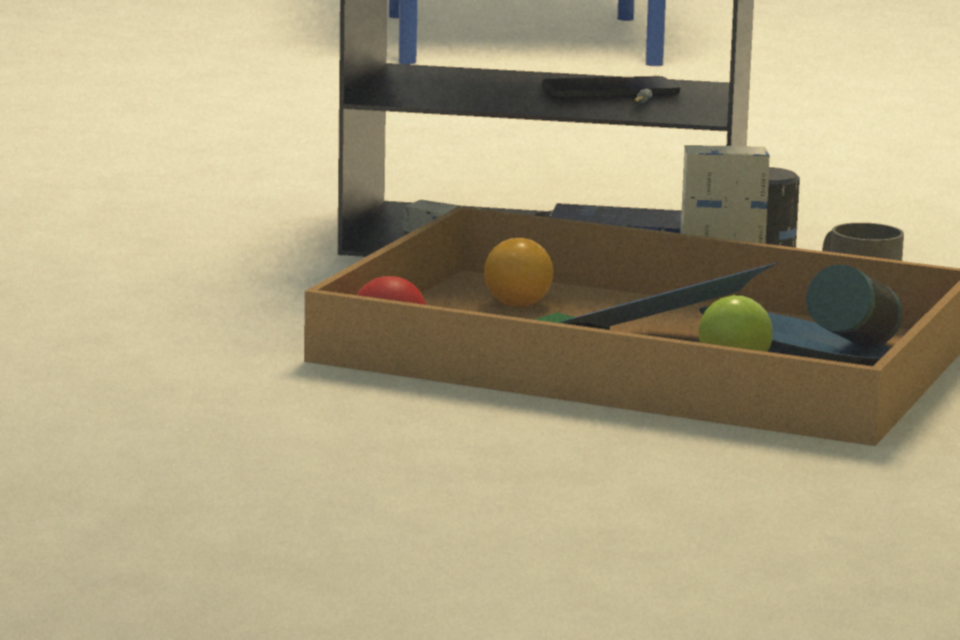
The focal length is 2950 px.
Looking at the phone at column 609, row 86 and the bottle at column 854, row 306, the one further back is the phone.
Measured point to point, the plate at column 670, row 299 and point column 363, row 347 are 0.31 m apart.
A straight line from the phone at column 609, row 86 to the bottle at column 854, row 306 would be 0.60 m long.
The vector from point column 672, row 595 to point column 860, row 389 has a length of 0.45 m.
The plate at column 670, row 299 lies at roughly 2.93 m from the camera.
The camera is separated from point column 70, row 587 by 2.40 m.
